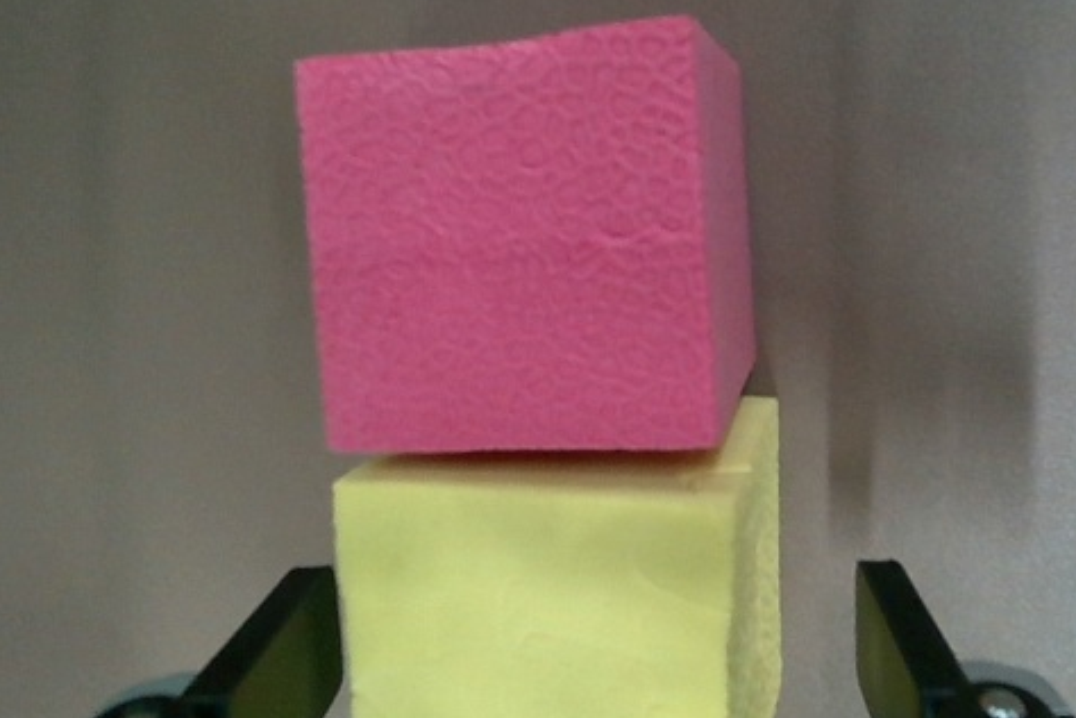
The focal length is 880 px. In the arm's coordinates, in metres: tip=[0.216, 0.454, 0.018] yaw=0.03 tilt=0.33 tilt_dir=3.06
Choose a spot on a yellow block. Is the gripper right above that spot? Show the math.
Yellow block: pixel (550, 625)
Spot straight below the gripper: (599, 573)
Offset right in the image ~ 0.008 m (measured parallel to the ground, though from here the point appears left of the landing spot)
Offset up in the image ~ 0.011 m (measured parallel to the ground, though from here the point appears below the landing spot)
Image right, in the arm's axes = (cos(yaw), sin(yaw)) = (cos(0.03), sin(0.03)) = (1.000, 0.030)
Image up, in the arm's axes = (-sin(yaw), cos(yaw)) = (-0.030, 1.000)
Move = offset right * image right + offset up * image up = 0.008 * (1.000, 0.030) + 0.011 * (-0.030, 1.000) = (0.008, 0.011) m
Target = tip + move = (0.216, 0.454) + (0.008, 0.011) = (0.224, 0.465) m
Length of the move = sqrt(0.008**2 + 0.011**2) = 0.014 m
Lined up (within 0.02 m)? 0.014 < 0.02, so yes
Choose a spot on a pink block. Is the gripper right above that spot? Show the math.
Pink block: pixel (523, 237)
Spot straight below the gripper: (599, 573)
Offset right in the image ~ 0.004 m
Offset up in the image ~ 0.065 m
Image right, in the arm's axes = (cos(yaw), sin(yaw)) = (cos(0.03), sin(0.03)) = (1.000, 0.030)
Image up, in the arm's axes = (-sin(yaw), cos(yaw)) = (-0.030, 1.000)
Move = offset right * image right + offset up * image up = 0.004 * (1.000, 0.030) + 0.065 * (-0.030, 1.000) = (0.002, 0.065) m
Target = tip + move = (0.216, 0.454) + (0.002, 0.065) = (0.218, 0.519) m
Length of the move = sqrt(0.002**2 + 0.065**2) = 0.065 m
Lined up (within 0.02 m)? 0.065 >= 0.02, so no
